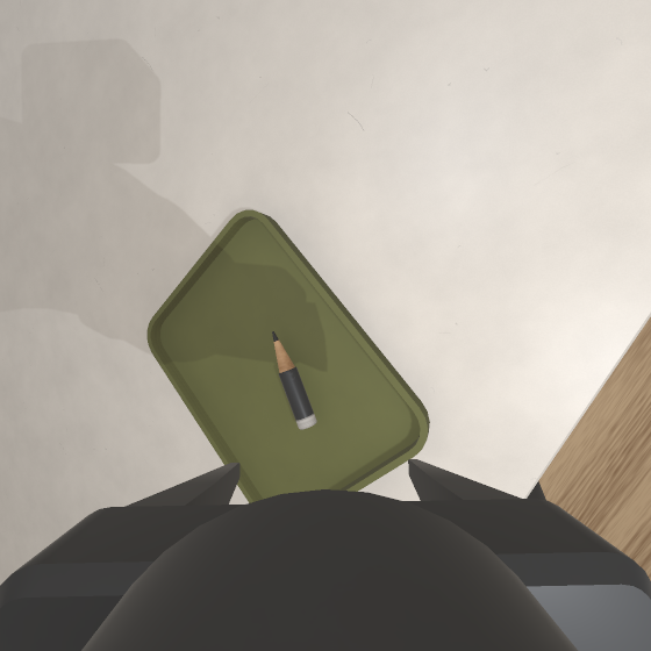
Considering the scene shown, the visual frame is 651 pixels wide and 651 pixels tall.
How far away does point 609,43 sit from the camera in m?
0.19

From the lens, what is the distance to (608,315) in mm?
200

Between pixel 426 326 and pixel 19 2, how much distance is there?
0.60m

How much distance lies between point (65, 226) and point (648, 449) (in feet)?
4.09

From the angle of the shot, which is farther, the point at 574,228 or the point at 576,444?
the point at 576,444

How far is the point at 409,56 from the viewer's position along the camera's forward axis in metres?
0.23

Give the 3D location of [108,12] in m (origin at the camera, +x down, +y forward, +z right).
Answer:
(-0.321, 0.336, -0.222)

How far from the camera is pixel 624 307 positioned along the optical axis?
0.646ft

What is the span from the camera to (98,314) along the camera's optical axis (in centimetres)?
38.5

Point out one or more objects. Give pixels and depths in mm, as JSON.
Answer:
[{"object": "tray", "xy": [244, 384], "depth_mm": 308}, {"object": "marker", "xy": [293, 387], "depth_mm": 270}]

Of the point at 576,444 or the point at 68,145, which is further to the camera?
the point at 576,444

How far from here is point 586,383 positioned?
0.21 m

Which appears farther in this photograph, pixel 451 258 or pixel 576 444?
pixel 576 444

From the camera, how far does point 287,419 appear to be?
0.29m

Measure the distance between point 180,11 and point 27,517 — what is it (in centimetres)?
68.2

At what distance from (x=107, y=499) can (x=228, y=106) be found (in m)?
0.47

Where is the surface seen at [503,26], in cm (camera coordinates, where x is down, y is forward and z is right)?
(-19.0, 20.8, 11.3)

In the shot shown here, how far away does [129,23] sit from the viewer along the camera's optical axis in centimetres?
32.7
